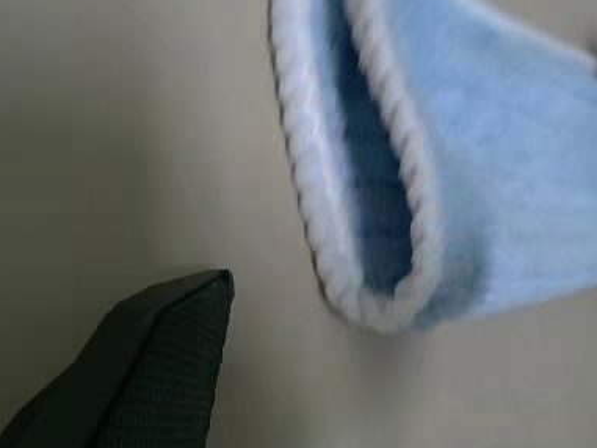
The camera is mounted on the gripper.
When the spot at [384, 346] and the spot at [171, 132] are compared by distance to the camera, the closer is the spot at [171, 132].
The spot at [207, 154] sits 115 mm from the camera.
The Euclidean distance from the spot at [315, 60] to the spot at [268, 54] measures 10 mm.
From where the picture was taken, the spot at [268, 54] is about 135 mm away.
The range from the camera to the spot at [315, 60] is 132 mm.
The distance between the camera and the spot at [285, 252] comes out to 122 mm.
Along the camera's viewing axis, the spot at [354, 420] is 121 mm out.
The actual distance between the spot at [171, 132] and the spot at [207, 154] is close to 8 mm.
